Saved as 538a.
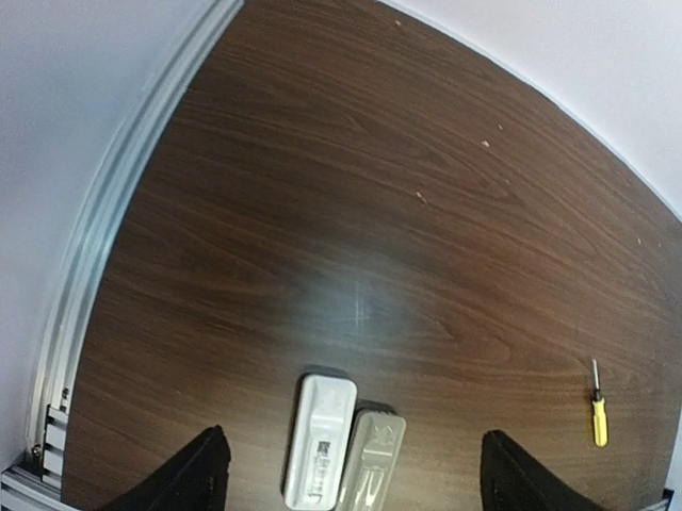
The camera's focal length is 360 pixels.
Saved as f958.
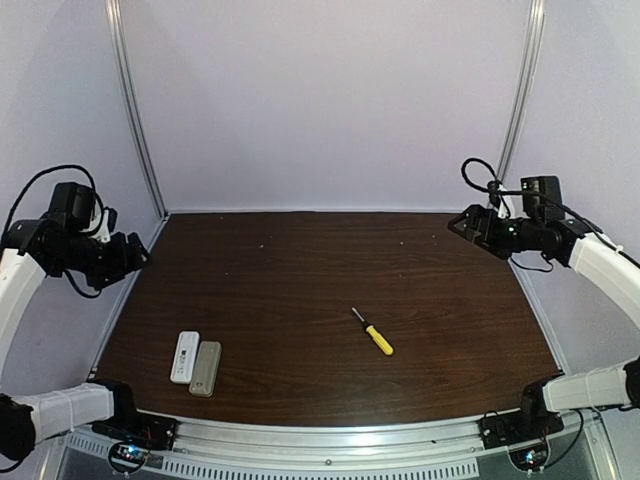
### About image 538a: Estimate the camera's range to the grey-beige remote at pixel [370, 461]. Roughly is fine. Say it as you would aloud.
thirty centimetres

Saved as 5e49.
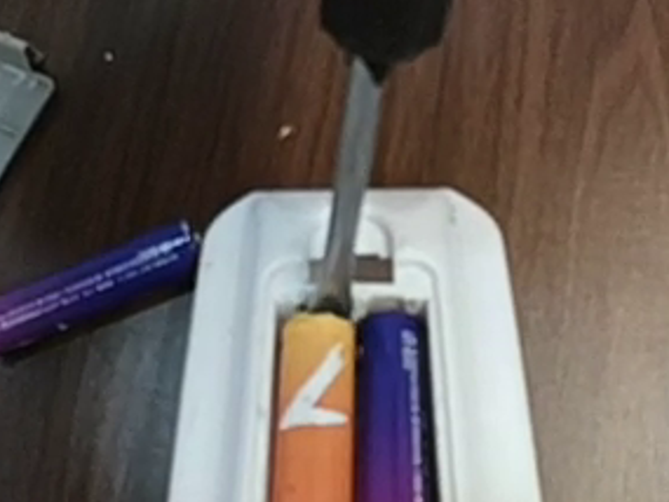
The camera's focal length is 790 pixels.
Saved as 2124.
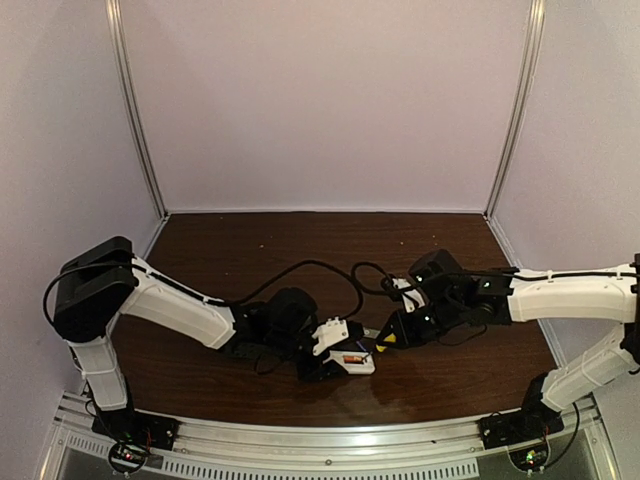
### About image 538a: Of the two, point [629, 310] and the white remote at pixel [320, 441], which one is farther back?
point [629, 310]

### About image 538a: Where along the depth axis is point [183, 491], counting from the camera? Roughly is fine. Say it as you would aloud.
seven centimetres

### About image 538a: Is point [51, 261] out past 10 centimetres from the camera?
yes

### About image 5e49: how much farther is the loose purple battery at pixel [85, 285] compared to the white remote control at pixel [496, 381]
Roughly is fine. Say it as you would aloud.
three centimetres

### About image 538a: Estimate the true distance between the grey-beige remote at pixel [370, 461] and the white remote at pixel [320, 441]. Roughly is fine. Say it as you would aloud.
five centimetres

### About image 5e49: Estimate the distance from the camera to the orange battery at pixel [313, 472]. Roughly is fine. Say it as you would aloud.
nine centimetres

